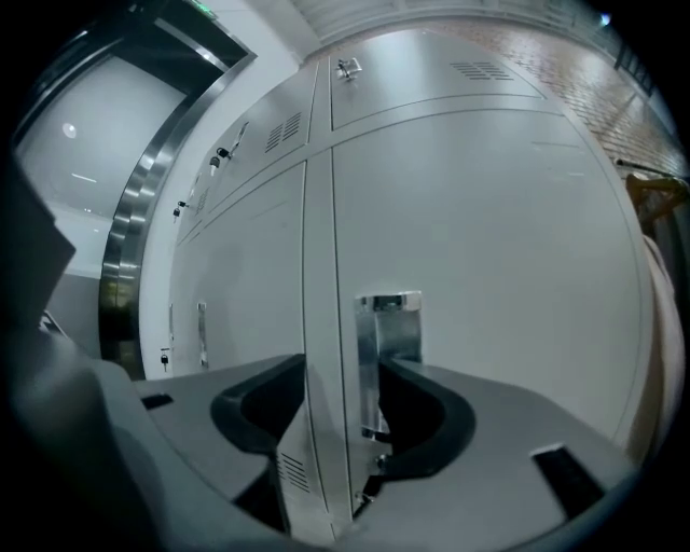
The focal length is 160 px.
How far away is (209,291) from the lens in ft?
0.673

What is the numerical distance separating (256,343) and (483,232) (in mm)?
208

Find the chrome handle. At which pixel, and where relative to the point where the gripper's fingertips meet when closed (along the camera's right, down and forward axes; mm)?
(388, 335), offset (34, -14, -11)

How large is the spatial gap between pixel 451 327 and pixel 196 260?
0.394 meters

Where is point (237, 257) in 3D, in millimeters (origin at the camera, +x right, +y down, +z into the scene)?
(-131, -20, 178)

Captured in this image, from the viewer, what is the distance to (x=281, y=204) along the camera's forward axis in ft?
0.511

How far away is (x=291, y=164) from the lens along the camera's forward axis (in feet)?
0.533

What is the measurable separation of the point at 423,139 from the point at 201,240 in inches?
15.00

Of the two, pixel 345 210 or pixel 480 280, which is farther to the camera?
pixel 345 210

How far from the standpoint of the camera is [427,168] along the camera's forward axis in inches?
3.85

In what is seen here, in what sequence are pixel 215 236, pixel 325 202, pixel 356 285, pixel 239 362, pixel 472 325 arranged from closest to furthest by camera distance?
pixel 472 325 → pixel 356 285 → pixel 325 202 → pixel 239 362 → pixel 215 236

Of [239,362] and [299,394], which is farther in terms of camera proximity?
[239,362]

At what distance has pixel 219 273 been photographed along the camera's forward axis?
0.196 metres

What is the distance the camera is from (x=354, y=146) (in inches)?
5.07

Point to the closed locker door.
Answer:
(507, 260)

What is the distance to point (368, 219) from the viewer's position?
0.112 m

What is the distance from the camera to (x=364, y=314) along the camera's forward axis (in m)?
0.104

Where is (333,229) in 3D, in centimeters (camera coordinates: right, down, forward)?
(-0.8, -3.4, 12.3)

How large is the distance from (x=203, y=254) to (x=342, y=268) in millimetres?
283
